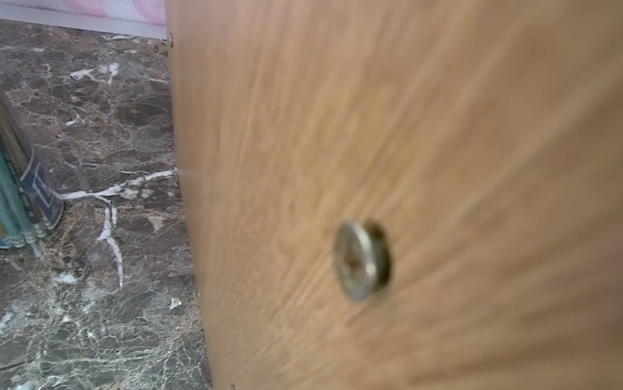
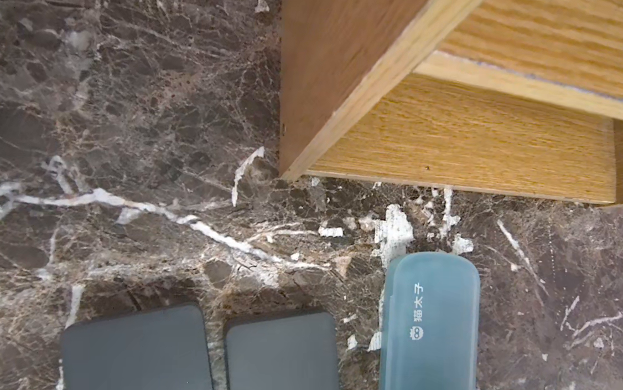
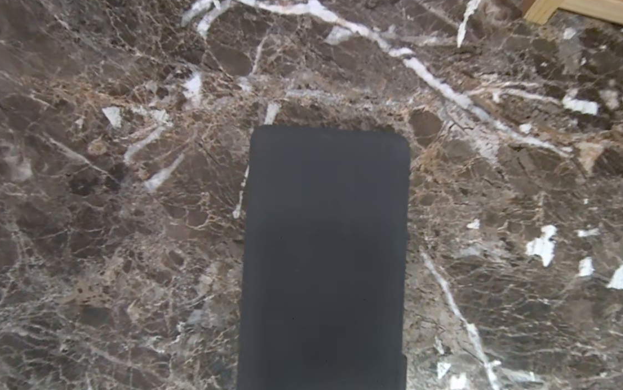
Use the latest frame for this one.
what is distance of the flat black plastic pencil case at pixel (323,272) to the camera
about 15.1 centimetres
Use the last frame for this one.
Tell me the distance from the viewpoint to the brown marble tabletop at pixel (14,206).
about 19.6 centimetres
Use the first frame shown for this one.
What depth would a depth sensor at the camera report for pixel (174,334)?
about 32.0 centimetres
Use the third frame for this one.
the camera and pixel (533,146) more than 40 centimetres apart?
nope
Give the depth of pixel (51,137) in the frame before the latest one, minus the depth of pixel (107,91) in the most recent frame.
3.5 centimetres
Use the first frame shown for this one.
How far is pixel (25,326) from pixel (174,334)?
about 10.2 centimetres
